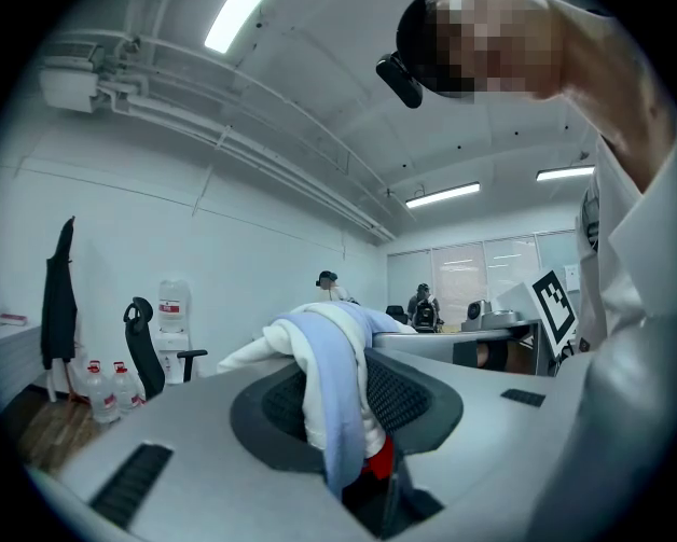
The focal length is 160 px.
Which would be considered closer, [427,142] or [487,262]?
[427,142]

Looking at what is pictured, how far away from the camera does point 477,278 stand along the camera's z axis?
2.502m

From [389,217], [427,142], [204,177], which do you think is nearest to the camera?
[204,177]

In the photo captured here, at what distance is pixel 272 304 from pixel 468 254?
136.98 inches

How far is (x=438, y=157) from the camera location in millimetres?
2195

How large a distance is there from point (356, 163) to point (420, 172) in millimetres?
1159

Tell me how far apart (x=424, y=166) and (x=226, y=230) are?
315.8cm

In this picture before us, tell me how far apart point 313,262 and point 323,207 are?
1.058m

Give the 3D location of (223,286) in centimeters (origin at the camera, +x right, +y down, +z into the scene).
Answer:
(-119.6, 15.8, 149.5)

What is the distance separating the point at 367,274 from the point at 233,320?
8.499 ft

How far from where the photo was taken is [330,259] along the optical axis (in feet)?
9.059

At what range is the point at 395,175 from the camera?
2738 millimetres

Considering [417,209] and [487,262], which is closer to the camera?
[487,262]

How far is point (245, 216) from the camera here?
1722 millimetres

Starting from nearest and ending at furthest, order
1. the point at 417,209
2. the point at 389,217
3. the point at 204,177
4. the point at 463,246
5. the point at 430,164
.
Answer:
the point at 204,177 → the point at 430,164 → the point at 463,246 → the point at 417,209 → the point at 389,217

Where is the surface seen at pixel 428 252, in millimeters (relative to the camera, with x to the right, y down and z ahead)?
(1907, -389, 3185)

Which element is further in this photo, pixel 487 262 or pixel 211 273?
pixel 487 262

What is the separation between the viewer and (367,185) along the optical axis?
316.0 centimetres

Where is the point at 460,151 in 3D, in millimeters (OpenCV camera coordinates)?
(2006, -1968, 1928)

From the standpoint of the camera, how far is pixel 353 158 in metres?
2.537

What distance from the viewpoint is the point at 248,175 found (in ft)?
5.740

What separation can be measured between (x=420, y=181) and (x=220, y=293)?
3.712 metres

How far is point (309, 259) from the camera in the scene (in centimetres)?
243.2
